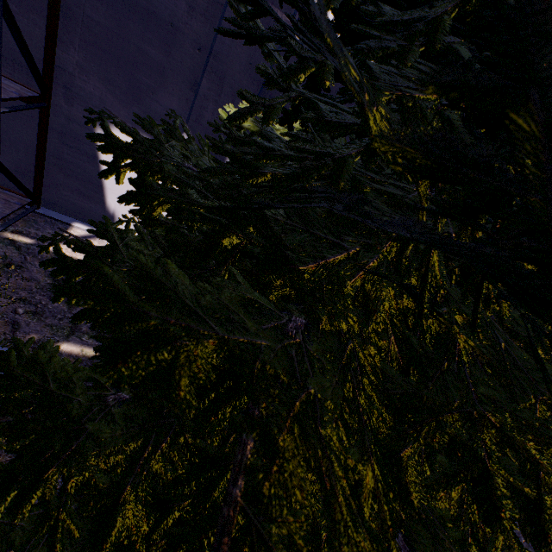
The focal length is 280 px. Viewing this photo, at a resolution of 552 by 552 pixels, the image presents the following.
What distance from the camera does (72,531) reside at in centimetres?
110

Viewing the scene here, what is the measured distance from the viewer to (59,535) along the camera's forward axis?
1.07 meters

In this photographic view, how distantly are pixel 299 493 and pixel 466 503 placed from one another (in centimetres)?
187

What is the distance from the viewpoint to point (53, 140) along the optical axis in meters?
5.09

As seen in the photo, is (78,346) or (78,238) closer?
(78,238)

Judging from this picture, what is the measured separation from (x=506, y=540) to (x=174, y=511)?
1.88 metres

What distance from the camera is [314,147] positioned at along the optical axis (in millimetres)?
1284

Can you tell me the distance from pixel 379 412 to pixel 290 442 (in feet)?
2.14

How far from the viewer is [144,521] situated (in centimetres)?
129

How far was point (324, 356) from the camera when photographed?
839mm

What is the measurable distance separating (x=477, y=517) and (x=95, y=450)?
211 cm

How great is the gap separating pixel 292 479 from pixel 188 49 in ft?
19.5

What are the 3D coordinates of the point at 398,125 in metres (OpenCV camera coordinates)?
(0.47, -0.58, 1.06)

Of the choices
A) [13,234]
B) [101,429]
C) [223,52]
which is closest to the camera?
[101,429]

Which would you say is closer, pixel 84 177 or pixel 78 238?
pixel 78 238

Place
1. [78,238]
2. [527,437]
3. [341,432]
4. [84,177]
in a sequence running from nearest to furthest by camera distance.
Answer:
[341,432] → [527,437] → [78,238] → [84,177]

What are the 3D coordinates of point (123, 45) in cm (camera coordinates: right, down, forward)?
(-244, -370, 443)

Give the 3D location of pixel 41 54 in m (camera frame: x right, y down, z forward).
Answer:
(-3.74, -3.53, 4.40)

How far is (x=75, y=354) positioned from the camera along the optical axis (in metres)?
3.96

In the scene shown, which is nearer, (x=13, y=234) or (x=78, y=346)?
(x=78, y=346)

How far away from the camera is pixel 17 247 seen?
15.8 ft

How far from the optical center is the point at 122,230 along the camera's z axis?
2.79 m

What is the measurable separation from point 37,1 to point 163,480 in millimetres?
6446
